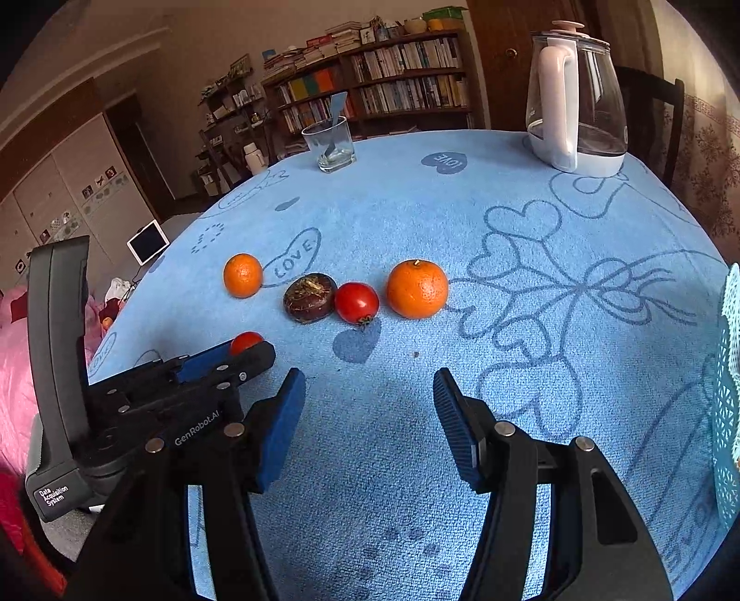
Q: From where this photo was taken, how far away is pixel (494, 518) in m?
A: 0.043 m.
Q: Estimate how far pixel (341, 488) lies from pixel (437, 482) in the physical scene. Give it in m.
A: 0.048 m.
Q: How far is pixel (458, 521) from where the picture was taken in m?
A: 0.096 m.
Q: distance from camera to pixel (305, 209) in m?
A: 0.327 m.
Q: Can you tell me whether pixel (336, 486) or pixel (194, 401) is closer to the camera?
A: Pixel (194, 401).
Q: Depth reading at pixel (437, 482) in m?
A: 0.113 m.
